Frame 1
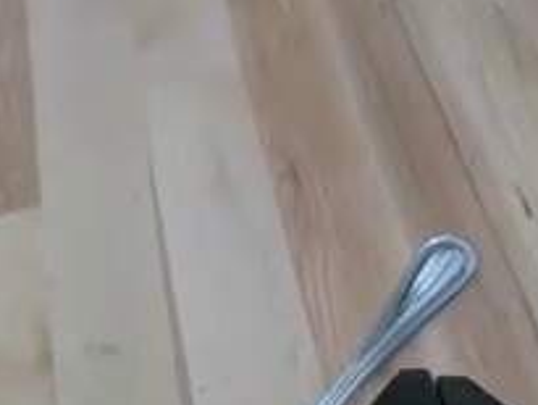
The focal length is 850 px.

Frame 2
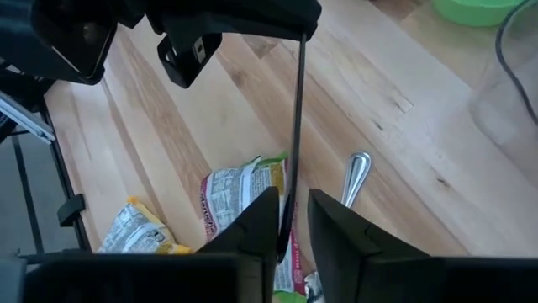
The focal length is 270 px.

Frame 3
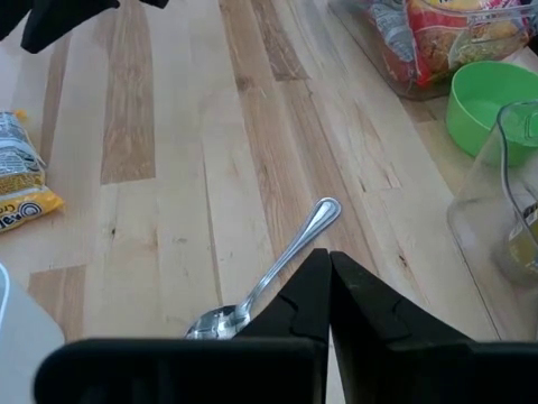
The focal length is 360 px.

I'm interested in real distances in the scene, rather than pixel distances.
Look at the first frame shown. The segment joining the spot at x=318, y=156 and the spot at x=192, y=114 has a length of two inches.
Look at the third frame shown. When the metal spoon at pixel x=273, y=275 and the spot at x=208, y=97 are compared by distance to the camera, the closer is the metal spoon at pixel x=273, y=275.
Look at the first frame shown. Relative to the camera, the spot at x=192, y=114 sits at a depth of fourteen inches.
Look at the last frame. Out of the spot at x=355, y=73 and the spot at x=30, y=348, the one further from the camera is the spot at x=355, y=73.
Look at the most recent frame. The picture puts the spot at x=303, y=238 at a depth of twelve inches.
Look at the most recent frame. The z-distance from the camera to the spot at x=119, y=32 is eighteen inches.
